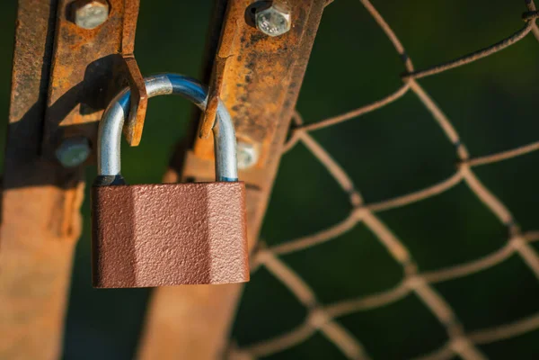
How wide do my fingers need to spread to hold the padlock in millimeters? Return JSON.
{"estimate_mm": 59}
Please work out how wide the bolt at 73,151 is. I need it in millimeters. Return JSON.
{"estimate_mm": 14}
Tell me the width of the metal shackle at 154,90 in the real world. I need it in millimeters. Return JSON.
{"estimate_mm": 52}
Depth reading at the padlock in millimeters? Return JSON.
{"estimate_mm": 347}
